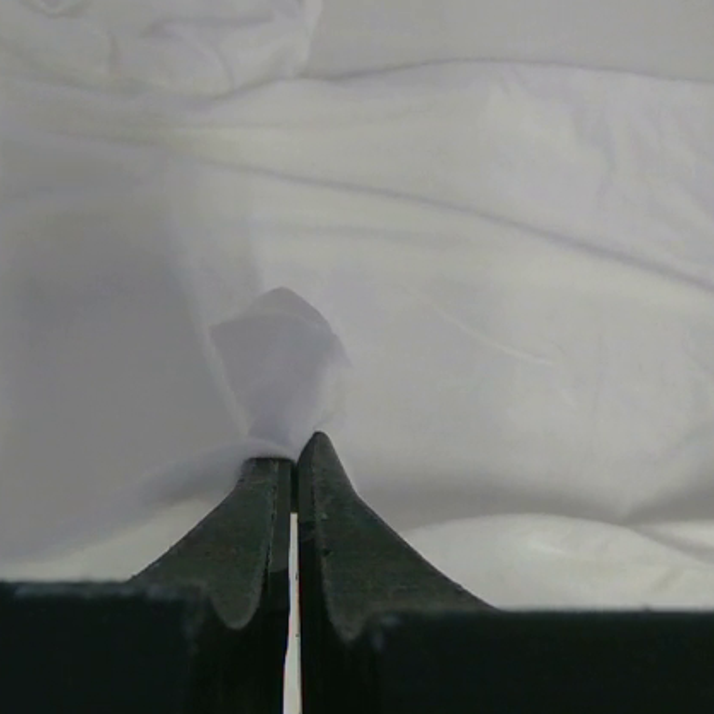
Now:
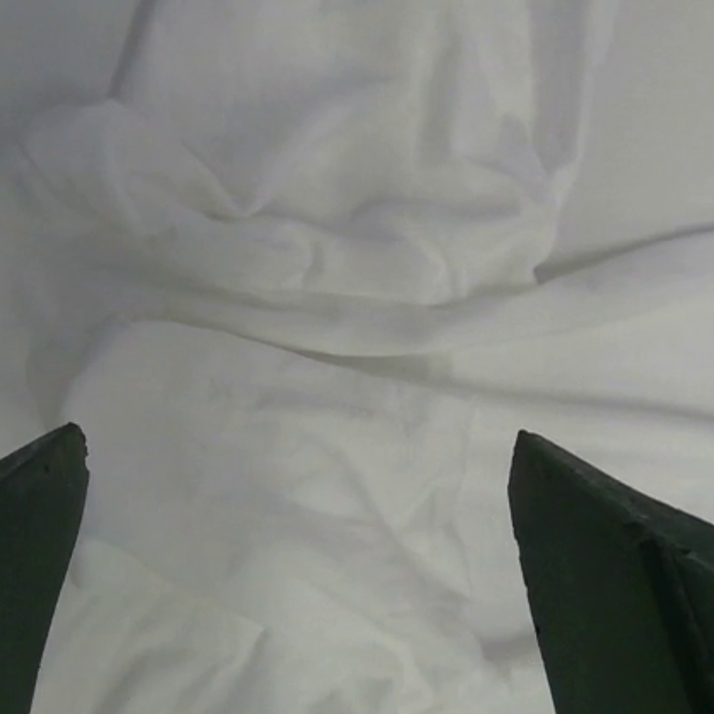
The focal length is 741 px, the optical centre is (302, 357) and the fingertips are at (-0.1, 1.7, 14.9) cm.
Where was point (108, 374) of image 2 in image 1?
out of view
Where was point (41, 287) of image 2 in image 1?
out of view
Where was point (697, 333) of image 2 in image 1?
[449, 140]
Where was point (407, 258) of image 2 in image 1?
[188, 54]
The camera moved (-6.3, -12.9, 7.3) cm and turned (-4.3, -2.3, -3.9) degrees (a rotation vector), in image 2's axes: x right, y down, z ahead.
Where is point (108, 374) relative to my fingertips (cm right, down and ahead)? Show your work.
In image 1: out of view, so can't triangulate
Estimated depth ≈ 21.8 cm
Right of the camera = (x - centre x) * depth / focal length = (108 - 302) * 21.8 / 741 = -5.7 cm
Down from the camera = (y - centre y) * depth / focal length = (374 - 357) * 21.8 / 741 = 0.5 cm
From the fingertips = (right, down, depth) - fingertips = (-5.7, 0.5, 21.8) - (-0.1, 1.7, 14.9) = (-5.6, -1.2, 6.9) cm
Would closing now pinch that exact spot? no
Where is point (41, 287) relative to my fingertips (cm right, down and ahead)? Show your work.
In image 1: out of view, so can't triangulate
Estimated depth ≈ 20.7 cm
Right of the camera = (x - centre x) * depth / focal length = (41 - 302) * 20.7 / 741 = -7.3 cm
Down from the camera = (y - centre y) * depth / focal length = (287 - 357) * 20.7 / 741 = -2.0 cm
From the fingertips = (right, down, depth) - fingertips = (-7.3, -2.0, 20.7) - (-0.1, 1.7, 14.9) = (-7.2, -3.7, 5.8) cm
Would closing now pinch that exact spot? no
